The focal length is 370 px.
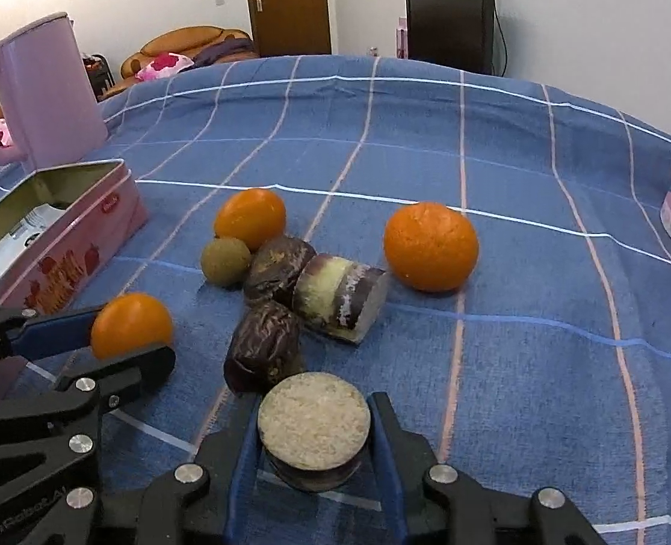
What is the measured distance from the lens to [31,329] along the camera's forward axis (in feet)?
0.368

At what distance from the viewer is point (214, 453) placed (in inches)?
3.19

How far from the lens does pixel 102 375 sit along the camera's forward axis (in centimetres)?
10.8

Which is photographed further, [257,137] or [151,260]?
[257,137]

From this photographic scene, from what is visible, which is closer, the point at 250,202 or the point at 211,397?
the point at 211,397

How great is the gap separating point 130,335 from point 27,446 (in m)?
0.072

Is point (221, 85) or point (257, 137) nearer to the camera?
point (257, 137)

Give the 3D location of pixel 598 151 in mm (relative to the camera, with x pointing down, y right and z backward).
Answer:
(-120, 250, -272)

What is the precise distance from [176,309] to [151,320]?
0.034 metres

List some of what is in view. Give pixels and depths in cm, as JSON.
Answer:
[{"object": "brown fruit", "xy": [225, 261], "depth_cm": 17.7}, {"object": "cut stub", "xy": [314, 435], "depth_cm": 9.7}]

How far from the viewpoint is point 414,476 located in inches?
2.98

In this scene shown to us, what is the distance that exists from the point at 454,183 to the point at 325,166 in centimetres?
9.8

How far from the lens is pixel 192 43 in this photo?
118.03 inches

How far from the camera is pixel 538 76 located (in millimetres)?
1143

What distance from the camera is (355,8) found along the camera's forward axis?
2882mm

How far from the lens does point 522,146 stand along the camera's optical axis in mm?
295

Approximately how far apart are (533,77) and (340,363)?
1.539m

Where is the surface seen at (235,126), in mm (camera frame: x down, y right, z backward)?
(-156, -102, -360)
